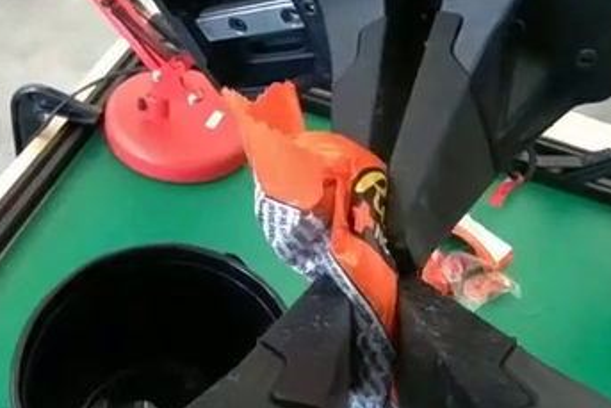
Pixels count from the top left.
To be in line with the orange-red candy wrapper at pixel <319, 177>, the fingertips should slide 1 centimeter to the left.
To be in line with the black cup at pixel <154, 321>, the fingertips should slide 12 centimeters to the left.
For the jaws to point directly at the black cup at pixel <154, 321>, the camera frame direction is down.
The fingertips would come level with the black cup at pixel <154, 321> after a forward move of 23 centimeters.
